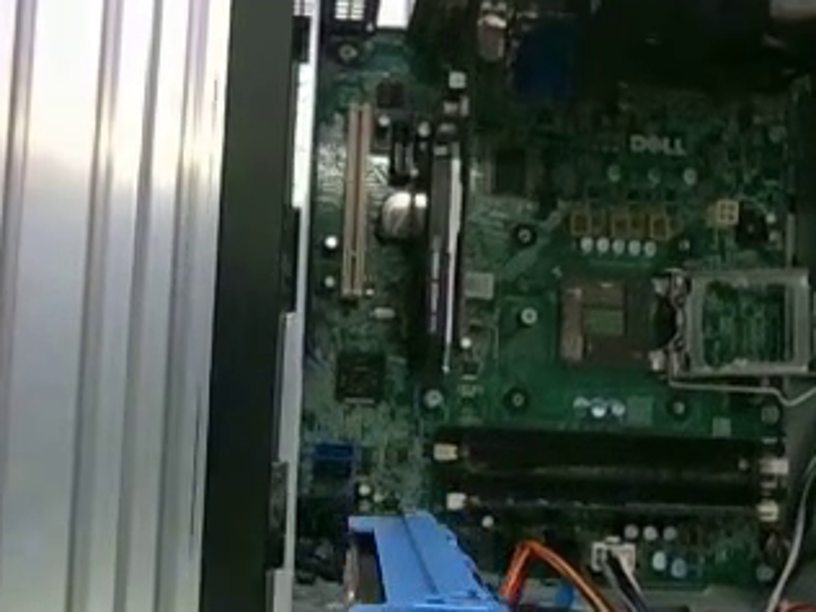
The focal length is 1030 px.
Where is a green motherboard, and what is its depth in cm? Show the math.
Position in the image: (577, 202)
Endpoints: (536, 532), (558, 101)
Size in pixels = √((558 − 536)² + (532 − 101)²) = 432 px
True size ≈ 19.7 cm
Depth = focal length × true size ÷ size in pixels = 1030 × 19.7 ÷ 432 = 47.0 cm
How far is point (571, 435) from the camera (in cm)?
45.7
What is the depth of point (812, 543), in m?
0.479
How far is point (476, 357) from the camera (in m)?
0.463
